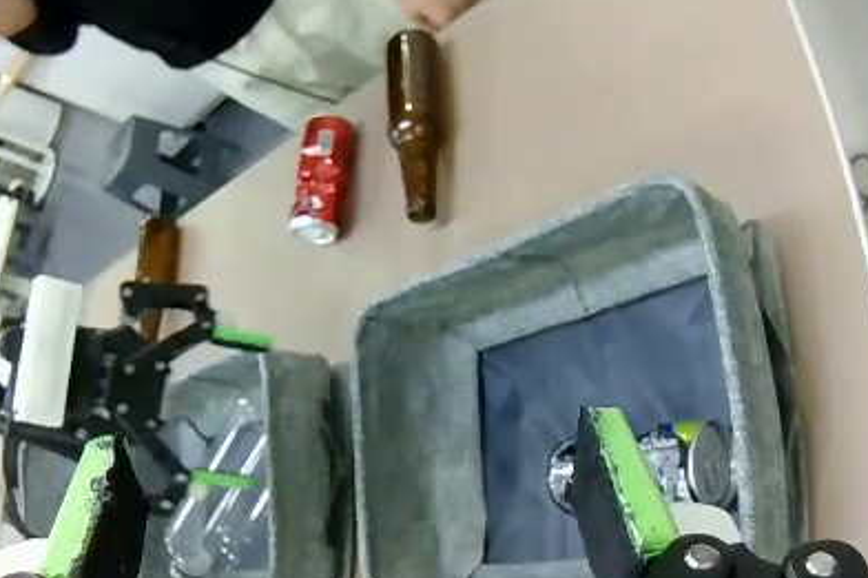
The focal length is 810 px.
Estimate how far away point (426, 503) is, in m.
0.57
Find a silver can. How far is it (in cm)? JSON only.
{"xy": [705, 461], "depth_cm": 39.4}
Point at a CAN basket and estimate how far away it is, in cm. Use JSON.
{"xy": [419, 415], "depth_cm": 59.2}
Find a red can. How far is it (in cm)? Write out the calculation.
Pixel: (326, 176)
Edge pixels: (316, 242), (333, 117)
Apparent size = √((333 - 316)² + (242 - 117)²) = 126 px
Physical size ≈ 13.0 cm
Depth = focal length · physical size / apparent size = 810 · 13.0 / 126 = 83.6 cm
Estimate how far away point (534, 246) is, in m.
0.48
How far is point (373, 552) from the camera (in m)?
0.53
